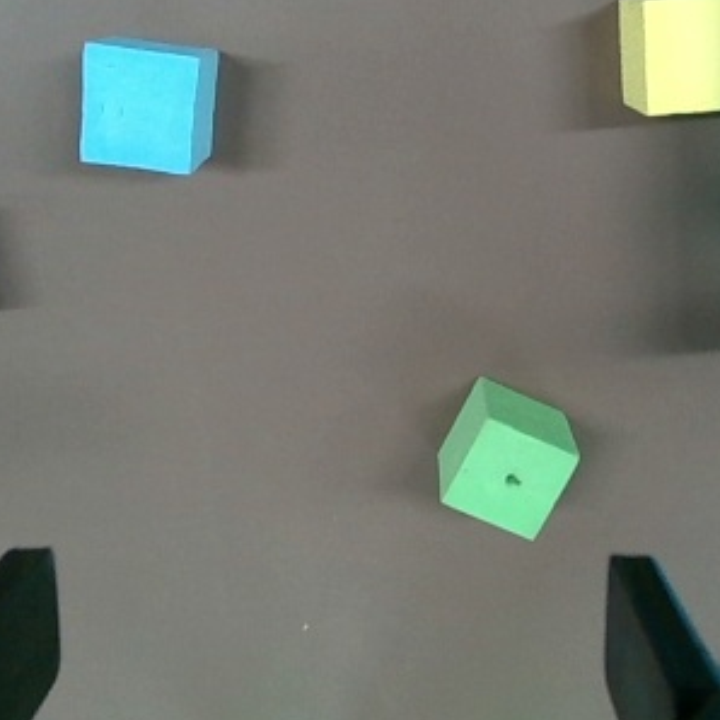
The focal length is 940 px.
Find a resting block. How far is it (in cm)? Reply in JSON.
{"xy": [511, 450], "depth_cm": 53.3}
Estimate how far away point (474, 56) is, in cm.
53.5
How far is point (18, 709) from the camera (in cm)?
13.5
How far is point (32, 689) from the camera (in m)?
0.142
